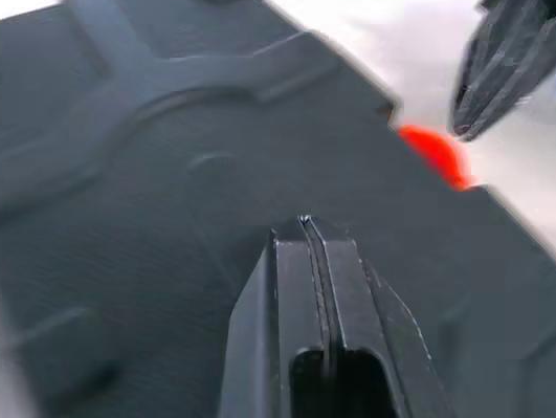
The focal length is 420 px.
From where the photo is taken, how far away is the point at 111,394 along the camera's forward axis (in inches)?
3.13

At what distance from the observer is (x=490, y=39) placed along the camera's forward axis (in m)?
0.153

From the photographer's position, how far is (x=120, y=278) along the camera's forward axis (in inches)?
3.59

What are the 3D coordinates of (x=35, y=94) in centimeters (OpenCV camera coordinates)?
(-7.0, -3.3, 11.7)

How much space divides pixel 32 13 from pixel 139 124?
6.7 cm

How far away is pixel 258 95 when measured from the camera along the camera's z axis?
0.417ft

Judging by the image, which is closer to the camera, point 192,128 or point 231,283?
point 231,283

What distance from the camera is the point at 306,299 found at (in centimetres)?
6.5

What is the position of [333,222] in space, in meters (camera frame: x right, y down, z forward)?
(0.014, 0.003, 0.107)

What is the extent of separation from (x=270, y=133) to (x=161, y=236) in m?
0.045

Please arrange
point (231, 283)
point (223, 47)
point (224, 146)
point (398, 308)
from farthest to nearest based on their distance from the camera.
point (223, 47), point (224, 146), point (231, 283), point (398, 308)

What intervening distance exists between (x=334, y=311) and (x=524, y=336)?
0.068 metres

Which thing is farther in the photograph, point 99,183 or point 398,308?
point 99,183

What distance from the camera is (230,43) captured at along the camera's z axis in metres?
0.139

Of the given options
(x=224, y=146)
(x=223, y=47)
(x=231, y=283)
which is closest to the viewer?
(x=231, y=283)

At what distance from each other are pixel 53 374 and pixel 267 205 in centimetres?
6.0

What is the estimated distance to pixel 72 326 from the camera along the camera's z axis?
0.279ft

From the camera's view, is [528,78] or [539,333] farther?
[528,78]

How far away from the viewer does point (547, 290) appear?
111mm

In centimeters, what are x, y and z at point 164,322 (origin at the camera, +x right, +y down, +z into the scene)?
(-2.4, 2.4, 8.7)

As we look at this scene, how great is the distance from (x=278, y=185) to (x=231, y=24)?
70 millimetres

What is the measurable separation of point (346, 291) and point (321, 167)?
5.6 cm

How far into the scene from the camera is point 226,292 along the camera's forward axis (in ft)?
0.297
